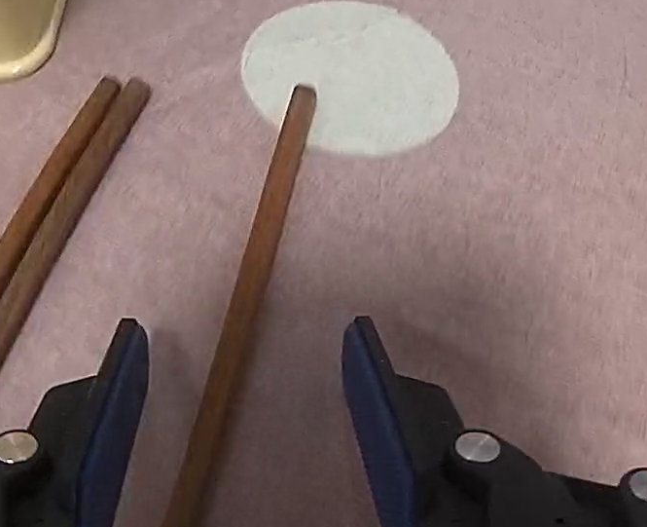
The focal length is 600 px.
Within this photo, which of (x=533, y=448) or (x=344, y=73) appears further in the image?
(x=344, y=73)

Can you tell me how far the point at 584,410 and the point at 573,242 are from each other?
0.156 ft

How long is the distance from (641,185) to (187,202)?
0.14 meters

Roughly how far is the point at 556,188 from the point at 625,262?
30 millimetres

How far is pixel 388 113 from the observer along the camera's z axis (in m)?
0.17

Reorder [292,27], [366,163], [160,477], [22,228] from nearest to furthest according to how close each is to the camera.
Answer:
[160,477]
[22,228]
[366,163]
[292,27]

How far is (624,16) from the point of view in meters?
0.21

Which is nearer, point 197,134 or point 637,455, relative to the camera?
point 637,455

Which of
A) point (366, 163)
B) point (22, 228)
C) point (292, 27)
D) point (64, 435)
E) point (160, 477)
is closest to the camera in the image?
point (64, 435)

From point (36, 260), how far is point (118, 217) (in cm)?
2.5

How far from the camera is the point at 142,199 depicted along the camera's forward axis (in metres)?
0.16

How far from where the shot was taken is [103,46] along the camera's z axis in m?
0.18

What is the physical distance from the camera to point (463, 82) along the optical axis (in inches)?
7.22

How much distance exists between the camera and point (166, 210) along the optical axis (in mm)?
155

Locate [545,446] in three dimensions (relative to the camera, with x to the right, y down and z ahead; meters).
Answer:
(0.053, 0.044, 0.131)

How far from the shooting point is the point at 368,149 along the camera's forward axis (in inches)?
6.64

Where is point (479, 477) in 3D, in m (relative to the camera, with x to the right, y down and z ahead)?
(0.021, 0.029, 0.075)

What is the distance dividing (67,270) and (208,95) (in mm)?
69

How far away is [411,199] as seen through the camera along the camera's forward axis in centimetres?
16.1

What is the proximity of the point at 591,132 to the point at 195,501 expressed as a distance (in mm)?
156

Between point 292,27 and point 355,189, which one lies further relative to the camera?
point 292,27

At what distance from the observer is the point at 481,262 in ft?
0.50

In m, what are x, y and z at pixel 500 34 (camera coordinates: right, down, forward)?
(0.065, -0.079, 0.196)
